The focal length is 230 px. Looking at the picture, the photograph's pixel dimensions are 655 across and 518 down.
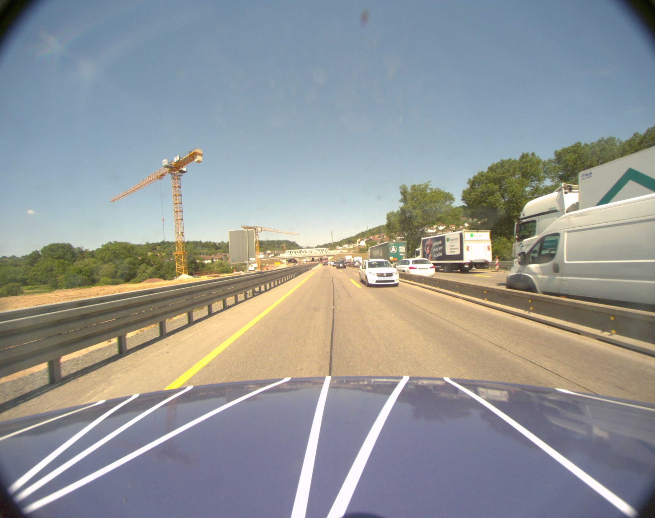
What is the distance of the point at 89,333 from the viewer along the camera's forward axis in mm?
3571

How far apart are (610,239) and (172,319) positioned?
9101 millimetres

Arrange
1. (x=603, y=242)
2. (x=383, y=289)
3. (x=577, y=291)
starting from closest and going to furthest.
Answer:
(x=603, y=242), (x=577, y=291), (x=383, y=289)

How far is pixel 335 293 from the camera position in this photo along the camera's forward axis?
11.4m

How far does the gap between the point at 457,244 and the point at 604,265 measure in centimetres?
1646

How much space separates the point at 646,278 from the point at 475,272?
772 inches

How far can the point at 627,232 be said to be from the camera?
4016 mm

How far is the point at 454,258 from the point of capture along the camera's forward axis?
66.0ft

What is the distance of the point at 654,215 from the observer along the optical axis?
3705 millimetres

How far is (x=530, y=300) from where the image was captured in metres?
5.20

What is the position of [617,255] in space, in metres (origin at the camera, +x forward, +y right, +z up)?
(4.14, 5.19, 0.10)

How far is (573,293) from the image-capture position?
4870mm

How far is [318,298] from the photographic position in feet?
33.1

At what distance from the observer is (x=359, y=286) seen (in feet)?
45.1

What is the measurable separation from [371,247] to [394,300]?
36.1 metres

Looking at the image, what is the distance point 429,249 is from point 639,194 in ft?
58.0

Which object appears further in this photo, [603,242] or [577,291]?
[577,291]

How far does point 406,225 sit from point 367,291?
69546 millimetres

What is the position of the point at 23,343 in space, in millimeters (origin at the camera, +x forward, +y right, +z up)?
(2877, -3822, -1017)

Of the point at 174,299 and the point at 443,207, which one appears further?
the point at 443,207

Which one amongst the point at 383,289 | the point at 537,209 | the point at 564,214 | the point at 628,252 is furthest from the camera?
the point at 383,289

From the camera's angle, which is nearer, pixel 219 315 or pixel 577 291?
pixel 577 291

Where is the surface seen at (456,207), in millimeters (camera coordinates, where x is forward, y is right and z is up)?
(60809, 33697, 14353)
